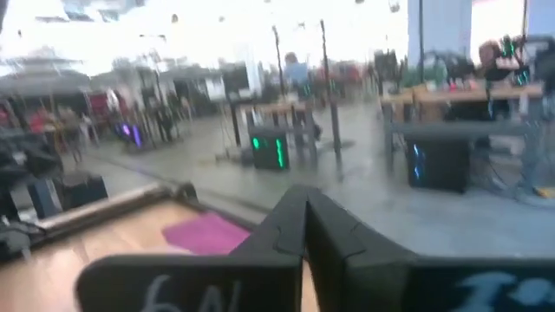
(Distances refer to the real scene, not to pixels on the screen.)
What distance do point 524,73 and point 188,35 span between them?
4554mm

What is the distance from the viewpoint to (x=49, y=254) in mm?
569

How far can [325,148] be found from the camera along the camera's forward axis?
13.403ft

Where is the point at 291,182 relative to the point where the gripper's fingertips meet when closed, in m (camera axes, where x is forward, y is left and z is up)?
(3.131, -0.168, -0.312)

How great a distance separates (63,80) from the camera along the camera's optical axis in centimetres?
462.1

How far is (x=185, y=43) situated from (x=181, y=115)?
1268mm

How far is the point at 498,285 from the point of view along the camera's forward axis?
0.110 feet

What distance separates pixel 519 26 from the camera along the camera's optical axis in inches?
127.52

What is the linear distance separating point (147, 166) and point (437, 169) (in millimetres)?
4128

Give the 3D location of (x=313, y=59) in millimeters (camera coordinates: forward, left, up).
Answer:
(4469, -592, 1501)

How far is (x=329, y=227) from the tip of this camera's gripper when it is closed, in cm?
3.8

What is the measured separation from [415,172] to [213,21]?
3.88m

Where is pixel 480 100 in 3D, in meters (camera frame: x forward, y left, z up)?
(2.595, -1.908, 0.499)

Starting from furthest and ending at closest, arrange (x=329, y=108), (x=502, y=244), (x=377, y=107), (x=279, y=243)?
(x=377, y=107), (x=329, y=108), (x=502, y=244), (x=279, y=243)

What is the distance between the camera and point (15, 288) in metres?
0.47

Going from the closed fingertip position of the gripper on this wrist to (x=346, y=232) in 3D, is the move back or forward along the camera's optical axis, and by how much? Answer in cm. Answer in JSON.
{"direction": "back", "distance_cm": 4.1}

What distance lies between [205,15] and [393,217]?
13.901 ft

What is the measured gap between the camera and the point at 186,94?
511.6cm

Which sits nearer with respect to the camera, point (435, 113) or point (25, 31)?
point (435, 113)

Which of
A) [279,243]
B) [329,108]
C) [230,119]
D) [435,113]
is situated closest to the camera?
[279,243]

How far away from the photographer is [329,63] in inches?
171.08

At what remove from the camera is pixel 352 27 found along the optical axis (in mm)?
4227

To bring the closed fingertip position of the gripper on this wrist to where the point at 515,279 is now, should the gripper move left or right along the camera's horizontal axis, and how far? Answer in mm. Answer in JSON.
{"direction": "right", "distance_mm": 18}

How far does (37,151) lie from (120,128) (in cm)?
547.4

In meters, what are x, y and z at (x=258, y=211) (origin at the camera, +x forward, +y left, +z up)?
(2.623, 0.162, -0.535)

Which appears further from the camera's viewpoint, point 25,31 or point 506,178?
point 25,31

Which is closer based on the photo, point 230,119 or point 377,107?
point 377,107
